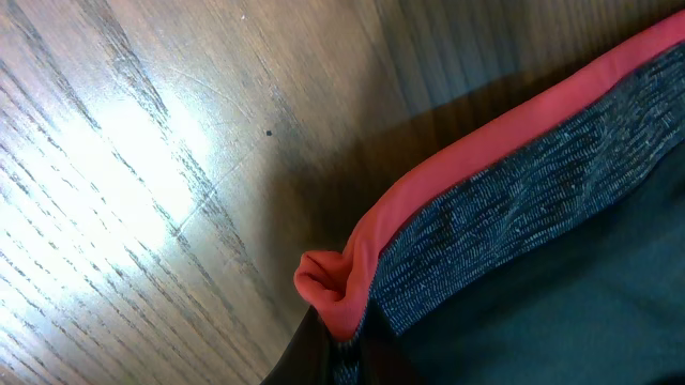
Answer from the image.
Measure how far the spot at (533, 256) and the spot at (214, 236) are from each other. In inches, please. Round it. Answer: 5 in
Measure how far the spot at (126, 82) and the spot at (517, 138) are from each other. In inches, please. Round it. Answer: 5 in
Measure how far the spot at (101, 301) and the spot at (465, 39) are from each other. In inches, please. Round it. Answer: 6 in
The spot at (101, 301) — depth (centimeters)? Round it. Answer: 12 cm
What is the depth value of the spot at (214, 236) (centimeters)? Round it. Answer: 12 cm
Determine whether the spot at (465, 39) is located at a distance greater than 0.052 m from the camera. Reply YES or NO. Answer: YES
